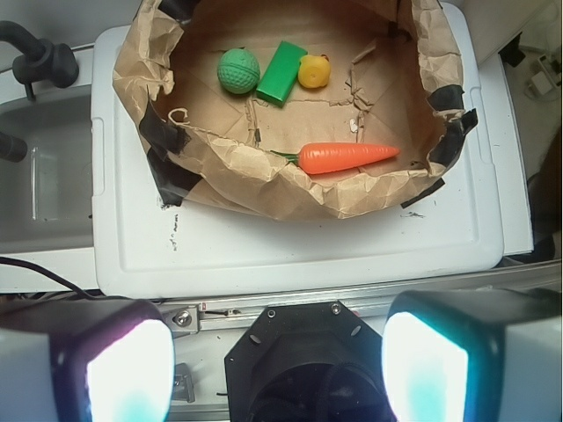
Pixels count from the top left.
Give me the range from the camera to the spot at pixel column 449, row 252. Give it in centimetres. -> 28.7 cm
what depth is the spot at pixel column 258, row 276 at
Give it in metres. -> 0.291 m
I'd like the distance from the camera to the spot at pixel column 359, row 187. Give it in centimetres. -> 17.7 cm
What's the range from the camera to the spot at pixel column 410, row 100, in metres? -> 0.279 m
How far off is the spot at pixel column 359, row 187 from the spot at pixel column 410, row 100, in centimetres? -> 16.4 cm
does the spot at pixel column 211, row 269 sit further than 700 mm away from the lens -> no
